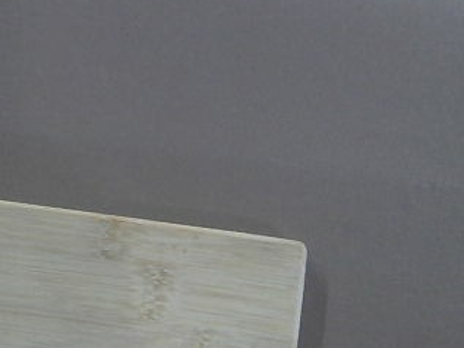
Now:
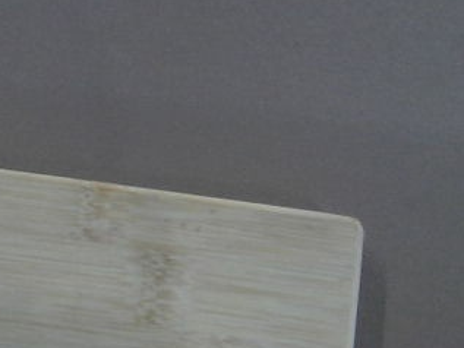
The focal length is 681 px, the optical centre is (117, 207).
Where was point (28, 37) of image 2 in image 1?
[58, 102]
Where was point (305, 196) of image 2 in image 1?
[267, 223]
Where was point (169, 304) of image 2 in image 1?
[163, 305]
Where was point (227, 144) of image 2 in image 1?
[208, 183]
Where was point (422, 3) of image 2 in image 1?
[359, 74]
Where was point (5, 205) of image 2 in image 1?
[43, 232]
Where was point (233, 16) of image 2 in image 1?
[214, 85]
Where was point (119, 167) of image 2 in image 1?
[127, 201]
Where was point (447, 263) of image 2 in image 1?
[373, 274]
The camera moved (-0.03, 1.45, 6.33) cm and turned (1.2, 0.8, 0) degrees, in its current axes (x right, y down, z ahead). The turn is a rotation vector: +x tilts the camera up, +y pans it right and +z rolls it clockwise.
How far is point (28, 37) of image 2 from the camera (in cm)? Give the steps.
Same point in image 1: (58, 102)
Lens distortion: small
With the camera's turn undone = (58, 102) rotated by (-1.2, -0.8, 0) degrees = (49, 116)
Shift in y = 116 − 37 = 79 px
Pixels from centre = 116 − 207 = -91 px
Depth = (focal length × move down − pixels from centre × move ahead) ÷ shift = (681 × 1.45 − (-91) × 6.33) ÷ 79 = (987.45 − (-576.03)) ÷ 79 = 1563.48 ÷ 79 = 19.8 cm
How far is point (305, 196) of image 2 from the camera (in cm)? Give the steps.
Same point in image 1: (267, 223)
Lens distortion: small
With the camera's turn undone = (267, 223) rotated by (-1.2, -0.8, 0) degrees = (257, 237)
Shift in x = 257 − 305 = -48 px
Pixels from centre = 257 − 117 = 140 px
Depth = (focal length × move right − pixels from centre × move ahead) ÷ shift = (681 × (-0.03) − 140 × 6.33) ÷ (-48) = (-20.43 − 886.2) ÷ (-48) = -906.63 ÷ (-48) = 18.9 cm
